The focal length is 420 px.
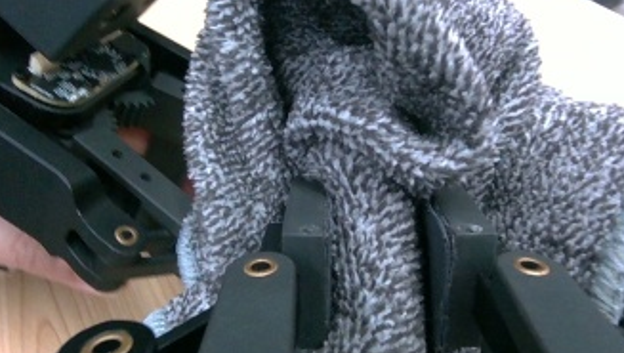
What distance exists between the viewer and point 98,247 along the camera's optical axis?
99 millimetres

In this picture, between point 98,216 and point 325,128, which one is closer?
point 325,128

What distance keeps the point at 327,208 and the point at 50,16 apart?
8.5 centimetres

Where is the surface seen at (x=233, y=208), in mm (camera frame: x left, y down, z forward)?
(16, 7, 89)

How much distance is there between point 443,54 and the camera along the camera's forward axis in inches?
2.91

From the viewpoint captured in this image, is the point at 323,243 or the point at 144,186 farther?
the point at 144,186

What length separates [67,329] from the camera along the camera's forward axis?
203mm

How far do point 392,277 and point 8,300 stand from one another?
22.0 cm

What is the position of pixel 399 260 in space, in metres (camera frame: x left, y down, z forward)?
(-0.017, 0.016, 0.078)

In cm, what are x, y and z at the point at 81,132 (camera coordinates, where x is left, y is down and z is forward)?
(6.3, -1.2, 11.7)

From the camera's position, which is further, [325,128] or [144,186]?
[144,186]

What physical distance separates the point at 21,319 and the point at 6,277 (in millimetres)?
29

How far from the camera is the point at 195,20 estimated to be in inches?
14.34

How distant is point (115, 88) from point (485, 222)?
0.384ft

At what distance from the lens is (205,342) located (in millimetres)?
55

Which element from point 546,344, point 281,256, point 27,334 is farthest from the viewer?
point 27,334

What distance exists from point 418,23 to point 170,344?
6.8cm

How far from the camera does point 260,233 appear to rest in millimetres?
89

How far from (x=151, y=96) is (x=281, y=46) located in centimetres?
7.8

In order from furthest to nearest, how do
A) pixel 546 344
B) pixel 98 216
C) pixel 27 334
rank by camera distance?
1. pixel 27 334
2. pixel 98 216
3. pixel 546 344

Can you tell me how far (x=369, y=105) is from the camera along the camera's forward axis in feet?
0.266

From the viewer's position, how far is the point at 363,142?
0.261 ft

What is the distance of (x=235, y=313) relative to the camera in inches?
2.35
